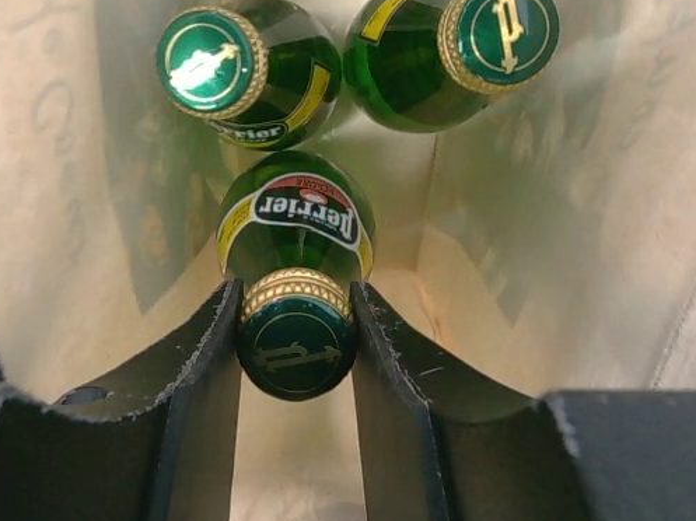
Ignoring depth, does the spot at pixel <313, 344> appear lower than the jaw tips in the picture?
Yes.
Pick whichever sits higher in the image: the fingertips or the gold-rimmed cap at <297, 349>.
The fingertips.
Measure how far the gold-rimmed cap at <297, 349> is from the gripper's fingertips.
3.0 centimeters.
